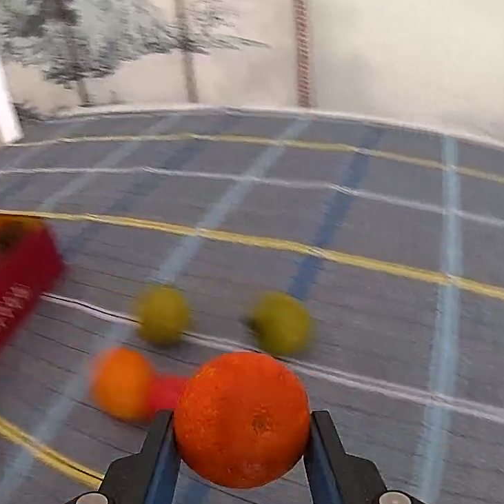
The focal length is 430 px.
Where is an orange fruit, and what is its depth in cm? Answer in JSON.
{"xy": [241, 416], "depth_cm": 10.3}
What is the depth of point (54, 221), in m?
0.408
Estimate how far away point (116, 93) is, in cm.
133.0
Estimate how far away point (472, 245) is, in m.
0.314
